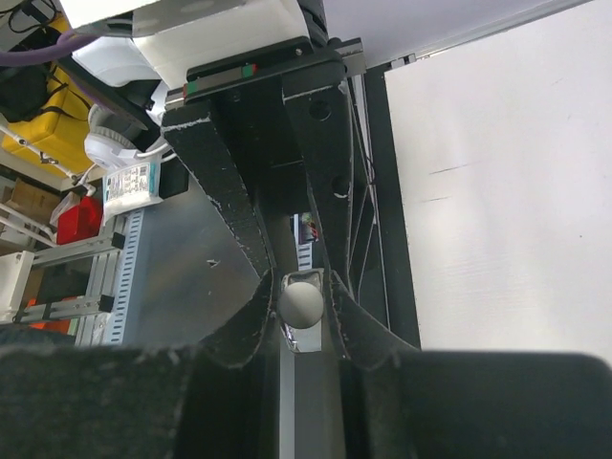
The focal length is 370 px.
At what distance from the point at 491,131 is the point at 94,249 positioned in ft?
2.401

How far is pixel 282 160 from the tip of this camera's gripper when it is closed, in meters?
0.053

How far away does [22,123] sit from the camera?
2.064 m

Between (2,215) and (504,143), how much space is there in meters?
2.612

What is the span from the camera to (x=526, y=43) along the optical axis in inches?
20.70

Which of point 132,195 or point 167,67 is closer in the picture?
point 167,67

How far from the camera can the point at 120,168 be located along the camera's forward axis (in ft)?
2.305

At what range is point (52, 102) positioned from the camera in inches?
80.63

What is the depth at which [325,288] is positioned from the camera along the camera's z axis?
121 millimetres

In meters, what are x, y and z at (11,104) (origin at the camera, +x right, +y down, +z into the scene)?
(-1.593, -0.699, 1.994)

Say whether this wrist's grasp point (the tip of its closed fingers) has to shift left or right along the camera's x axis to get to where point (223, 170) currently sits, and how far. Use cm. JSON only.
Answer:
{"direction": "left", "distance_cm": 3.2}

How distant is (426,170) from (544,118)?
15.8 cm

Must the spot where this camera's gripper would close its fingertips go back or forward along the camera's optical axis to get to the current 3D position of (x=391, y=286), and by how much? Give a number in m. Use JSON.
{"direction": "forward", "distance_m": 0.332}

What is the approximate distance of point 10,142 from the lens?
199.5cm

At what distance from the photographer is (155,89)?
43.1 cm

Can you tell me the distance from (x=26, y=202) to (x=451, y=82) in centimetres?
251.6

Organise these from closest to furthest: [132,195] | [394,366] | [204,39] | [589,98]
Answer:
[394,366] < [204,39] < [589,98] < [132,195]

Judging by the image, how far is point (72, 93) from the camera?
6.933 feet

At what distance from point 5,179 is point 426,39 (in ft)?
8.140

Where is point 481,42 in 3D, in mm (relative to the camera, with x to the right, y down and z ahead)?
(264, -290, 559)

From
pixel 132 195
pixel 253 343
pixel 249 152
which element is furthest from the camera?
pixel 132 195

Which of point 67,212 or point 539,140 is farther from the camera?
point 67,212

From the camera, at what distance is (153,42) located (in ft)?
0.420

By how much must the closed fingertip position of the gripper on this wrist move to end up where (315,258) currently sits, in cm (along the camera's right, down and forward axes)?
(1.3, 1.7, 38.9)

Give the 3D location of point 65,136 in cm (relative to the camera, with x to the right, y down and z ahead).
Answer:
(-133.5, -54.2, 204.1)

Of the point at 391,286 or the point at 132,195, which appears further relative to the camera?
the point at 132,195

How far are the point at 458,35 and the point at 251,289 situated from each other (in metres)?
0.514
